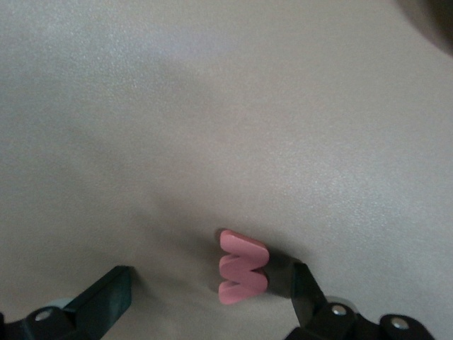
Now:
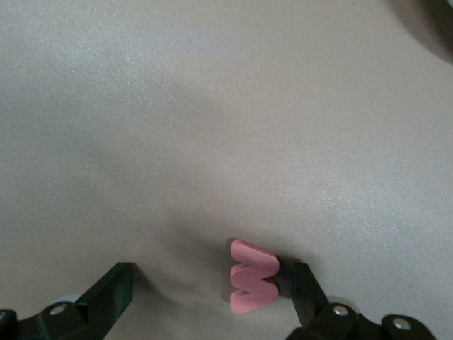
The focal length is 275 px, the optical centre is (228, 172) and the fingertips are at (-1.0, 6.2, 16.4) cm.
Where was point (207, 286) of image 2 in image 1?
[194, 277]
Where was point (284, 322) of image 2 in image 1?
[273, 312]
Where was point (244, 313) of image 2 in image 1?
[232, 304]
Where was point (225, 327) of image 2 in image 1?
[213, 317]
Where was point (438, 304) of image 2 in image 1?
[421, 292]
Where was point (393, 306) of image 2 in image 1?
[379, 295]
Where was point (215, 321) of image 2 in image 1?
[203, 312]
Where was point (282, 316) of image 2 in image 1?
[270, 306]
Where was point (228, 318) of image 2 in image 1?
[217, 309]
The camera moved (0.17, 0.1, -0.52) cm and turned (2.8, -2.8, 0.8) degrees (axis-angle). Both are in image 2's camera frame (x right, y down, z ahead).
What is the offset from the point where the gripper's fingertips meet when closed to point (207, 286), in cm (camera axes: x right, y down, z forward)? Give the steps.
Match in image 1: (194, 277)
Lens distortion: small
Without the rotation = (194, 277) rotated by (-2.8, 2.8, -0.8) degrees = (209, 293)
Disparity in y = 293 − 286 = 7 px, too small to triangulate
Estimated depth ≈ 14.3 cm
Right of the camera = (x − centre x) × depth / focal length = (207 − 228) × 14.3 / 275 = -1.1 cm
Down from the camera = (y − centre y) × depth / focal length = (286 − 172) × 14.3 / 275 = 5.9 cm
Offset = (right, down, depth) − fingertips = (-1.1, 5.9, 14.3) − (-1.0, 6.2, 16.4) = (-0.1, -0.3, -2.1) cm
Between the fingers? yes
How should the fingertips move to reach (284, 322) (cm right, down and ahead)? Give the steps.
Match in image 1: (273, 312)
Lens distortion: small
Without the rotation = (273, 312) rotated by (-2.8, 2.8, -0.8) degrees = (290, 330)
Disparity in y = 330 − 322 = 8 px, too small to triangulate
Estimated depth ≈ 14.5 cm
Right of the camera = (x − centre x) × depth / focal length = (284 − 228) × 14.5 / 275 = 3.0 cm
Down from the camera = (y − centre y) × depth / focal length = (322 − 172) × 14.5 / 275 = 7.9 cm
Offset = (right, down, depth) − fingertips = (3.0, 7.9, 14.5) − (-1.0, 6.2, 16.4) = (4.0, 1.7, -1.9) cm
Between the fingers? maybe
